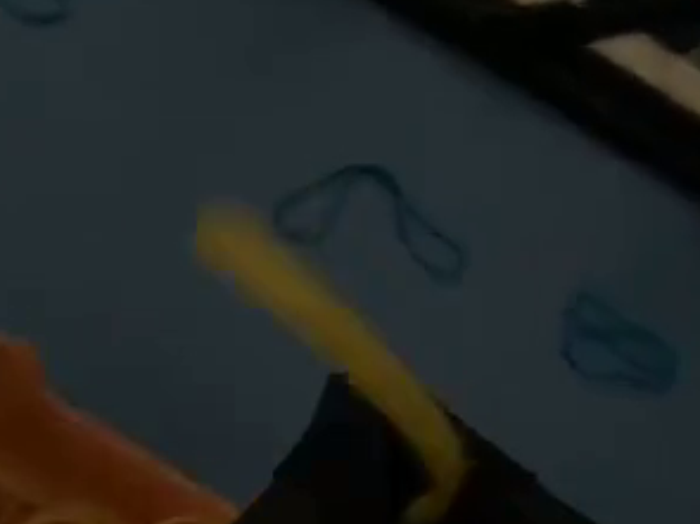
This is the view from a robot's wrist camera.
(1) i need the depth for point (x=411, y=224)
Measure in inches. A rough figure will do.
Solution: About 16 inches
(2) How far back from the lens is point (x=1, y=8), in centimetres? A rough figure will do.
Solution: About 38 centimetres
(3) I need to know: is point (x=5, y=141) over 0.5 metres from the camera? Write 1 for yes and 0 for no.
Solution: 0
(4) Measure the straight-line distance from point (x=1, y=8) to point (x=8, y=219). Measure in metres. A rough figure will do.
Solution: About 0.13 metres
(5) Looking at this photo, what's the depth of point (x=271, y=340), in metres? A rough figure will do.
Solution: About 0.33 metres
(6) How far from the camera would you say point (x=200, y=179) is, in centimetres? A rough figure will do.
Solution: About 37 centimetres
